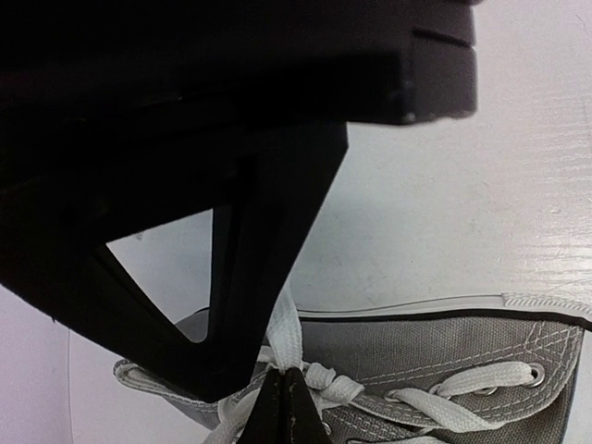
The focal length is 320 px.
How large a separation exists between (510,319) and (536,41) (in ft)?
0.486

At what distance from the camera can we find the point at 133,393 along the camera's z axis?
0.805ft

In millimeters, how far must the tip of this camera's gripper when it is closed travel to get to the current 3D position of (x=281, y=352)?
9

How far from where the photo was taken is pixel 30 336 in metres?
0.351

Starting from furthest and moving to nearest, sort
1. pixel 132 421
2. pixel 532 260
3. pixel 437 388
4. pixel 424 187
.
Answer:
pixel 132 421, pixel 424 187, pixel 532 260, pixel 437 388

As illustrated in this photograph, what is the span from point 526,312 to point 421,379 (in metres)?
0.046

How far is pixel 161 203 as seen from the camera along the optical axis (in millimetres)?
44

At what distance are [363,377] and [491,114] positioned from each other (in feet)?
0.447

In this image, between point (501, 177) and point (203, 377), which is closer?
point (203, 377)

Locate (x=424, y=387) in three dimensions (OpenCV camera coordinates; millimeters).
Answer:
(47, 59, 91)

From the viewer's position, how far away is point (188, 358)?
68mm

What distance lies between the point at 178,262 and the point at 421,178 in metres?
0.186

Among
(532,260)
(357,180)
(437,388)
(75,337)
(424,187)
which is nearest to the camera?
(437,388)

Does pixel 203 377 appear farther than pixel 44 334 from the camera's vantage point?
No

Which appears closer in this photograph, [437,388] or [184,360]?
[184,360]

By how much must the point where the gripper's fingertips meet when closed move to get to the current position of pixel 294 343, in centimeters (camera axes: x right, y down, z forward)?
(0.2, -1.0, 0.4)

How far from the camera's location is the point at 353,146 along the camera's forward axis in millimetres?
172

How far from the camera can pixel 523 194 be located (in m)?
0.116

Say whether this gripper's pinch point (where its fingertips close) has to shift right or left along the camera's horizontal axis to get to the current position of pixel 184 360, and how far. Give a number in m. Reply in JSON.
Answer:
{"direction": "left", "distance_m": 0.025}

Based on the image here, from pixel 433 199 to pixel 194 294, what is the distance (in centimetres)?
17.2

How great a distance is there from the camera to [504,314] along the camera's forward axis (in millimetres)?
92

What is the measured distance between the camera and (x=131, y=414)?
243 millimetres

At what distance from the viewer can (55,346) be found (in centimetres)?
38.4

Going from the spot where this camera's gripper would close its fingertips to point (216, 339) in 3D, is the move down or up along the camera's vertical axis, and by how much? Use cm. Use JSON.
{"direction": "up", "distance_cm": 2.0}

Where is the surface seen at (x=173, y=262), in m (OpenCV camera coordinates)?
(-0.093, 0.037, 0.242)

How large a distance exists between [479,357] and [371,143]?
0.120 m

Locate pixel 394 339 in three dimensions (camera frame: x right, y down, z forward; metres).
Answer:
(0.040, 0.047, 0.109)
